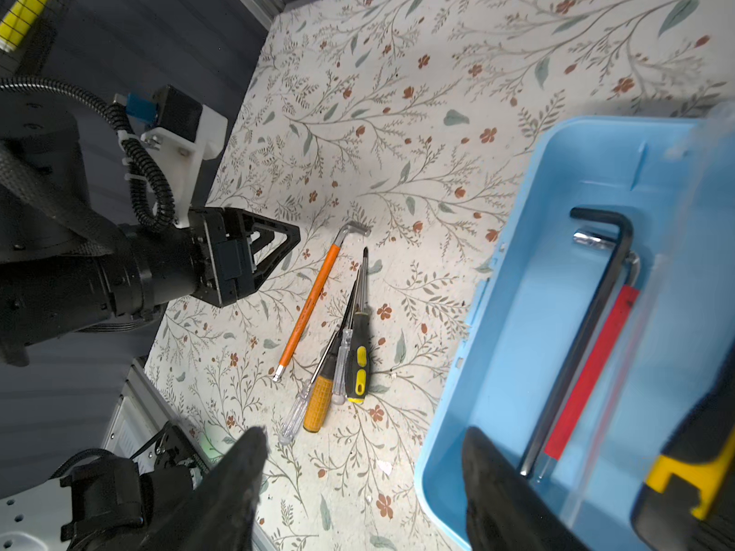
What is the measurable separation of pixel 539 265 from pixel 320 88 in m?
0.409

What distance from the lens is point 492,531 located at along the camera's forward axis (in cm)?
7.8

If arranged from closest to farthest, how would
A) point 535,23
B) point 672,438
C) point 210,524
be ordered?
point 210,524
point 672,438
point 535,23

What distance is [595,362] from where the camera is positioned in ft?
0.738

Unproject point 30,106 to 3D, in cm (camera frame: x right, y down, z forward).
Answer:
(-16.7, -7.9, 14.9)

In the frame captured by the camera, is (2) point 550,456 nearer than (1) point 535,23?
Yes

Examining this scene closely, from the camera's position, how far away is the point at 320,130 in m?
0.458

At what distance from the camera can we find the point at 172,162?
0.226 meters

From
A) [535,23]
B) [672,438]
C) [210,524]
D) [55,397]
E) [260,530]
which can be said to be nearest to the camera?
[210,524]

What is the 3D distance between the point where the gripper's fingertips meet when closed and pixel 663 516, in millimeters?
134

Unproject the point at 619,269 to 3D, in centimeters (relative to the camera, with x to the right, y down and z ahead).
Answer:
(18.0, -0.4, 22.3)

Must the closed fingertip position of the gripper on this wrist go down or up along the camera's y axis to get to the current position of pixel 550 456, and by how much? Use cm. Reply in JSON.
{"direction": "down", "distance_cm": 7.3}

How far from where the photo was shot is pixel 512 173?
0.963ft

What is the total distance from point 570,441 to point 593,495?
32mm

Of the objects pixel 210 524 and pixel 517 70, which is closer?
pixel 210 524

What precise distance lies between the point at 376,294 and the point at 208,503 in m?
0.286

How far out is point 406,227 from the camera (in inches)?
13.53

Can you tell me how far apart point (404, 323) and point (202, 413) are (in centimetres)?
35.3

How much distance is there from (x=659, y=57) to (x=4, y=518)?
26.72 inches

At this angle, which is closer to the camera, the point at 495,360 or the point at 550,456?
the point at 550,456

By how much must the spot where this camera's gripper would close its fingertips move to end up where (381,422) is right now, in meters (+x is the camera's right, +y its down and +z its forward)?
(0.016, 0.088, 0.217)

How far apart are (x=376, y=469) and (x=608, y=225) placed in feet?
0.934

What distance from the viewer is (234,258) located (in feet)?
0.760

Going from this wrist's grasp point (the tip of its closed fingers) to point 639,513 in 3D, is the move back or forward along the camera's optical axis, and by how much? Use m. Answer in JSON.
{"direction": "forward", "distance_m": 0.039}

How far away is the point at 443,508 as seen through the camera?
0.683 feet

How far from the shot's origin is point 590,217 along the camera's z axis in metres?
0.243

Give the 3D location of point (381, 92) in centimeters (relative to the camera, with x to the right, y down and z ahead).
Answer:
(1.8, -22.8, 40.8)
